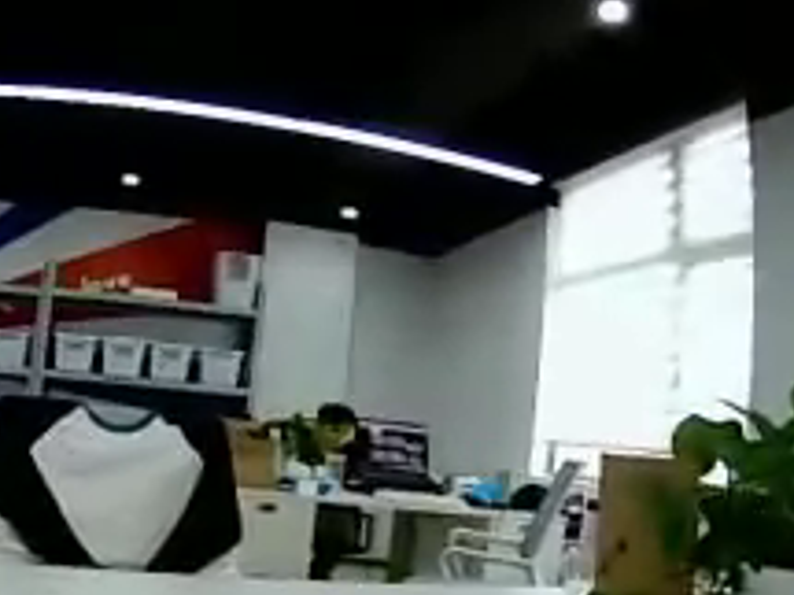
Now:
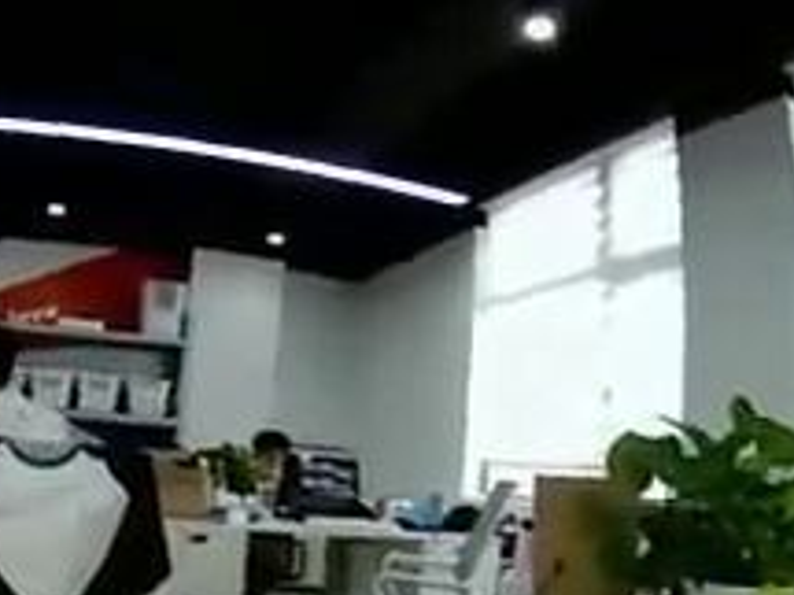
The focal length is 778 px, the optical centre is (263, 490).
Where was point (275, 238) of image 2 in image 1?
[348, 212]
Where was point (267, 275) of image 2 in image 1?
[341, 248]
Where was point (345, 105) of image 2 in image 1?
[420, 81]
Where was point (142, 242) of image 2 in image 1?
[215, 213]
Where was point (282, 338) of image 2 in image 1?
[355, 311]
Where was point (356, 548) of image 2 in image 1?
[423, 522]
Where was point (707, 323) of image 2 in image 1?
[776, 311]
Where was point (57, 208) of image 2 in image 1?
[131, 178]
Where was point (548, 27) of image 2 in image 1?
[621, 10]
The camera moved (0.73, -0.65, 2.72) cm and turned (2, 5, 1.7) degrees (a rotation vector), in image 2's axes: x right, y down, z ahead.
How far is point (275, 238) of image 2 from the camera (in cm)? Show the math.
Same point in image 1: (348, 212)
Lens distortion: too large to triangulate
Depth ≈ 539.4 cm
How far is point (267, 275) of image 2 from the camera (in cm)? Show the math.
Same point in image 1: (341, 248)
Lens distortion: too large to triangulate
Depth ≈ 535.9 cm
